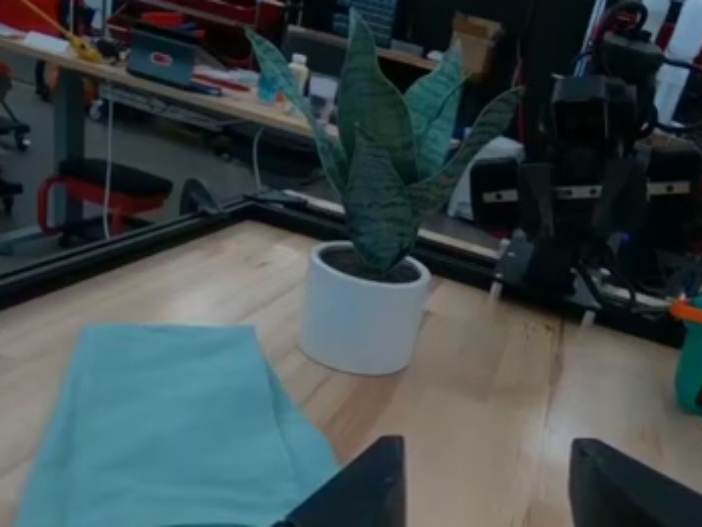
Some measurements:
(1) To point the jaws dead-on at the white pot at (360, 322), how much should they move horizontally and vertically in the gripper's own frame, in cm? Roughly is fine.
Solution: To center the white pot at (360, 322) on the tool axis, the gripper moves 6 centimetres left and 8 centimetres down.
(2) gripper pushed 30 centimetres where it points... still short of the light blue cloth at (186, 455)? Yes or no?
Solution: No
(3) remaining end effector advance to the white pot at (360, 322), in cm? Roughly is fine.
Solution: Approximately 36 centimetres.
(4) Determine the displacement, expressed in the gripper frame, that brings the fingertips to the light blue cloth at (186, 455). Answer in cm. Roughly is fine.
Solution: Move the gripper 14 centimetres left, 11 centimetres down and 21 centimetres forward.
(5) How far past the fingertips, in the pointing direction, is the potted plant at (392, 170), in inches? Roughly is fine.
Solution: Approx. 14 inches.
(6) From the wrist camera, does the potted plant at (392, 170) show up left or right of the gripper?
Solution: Left, that's it.
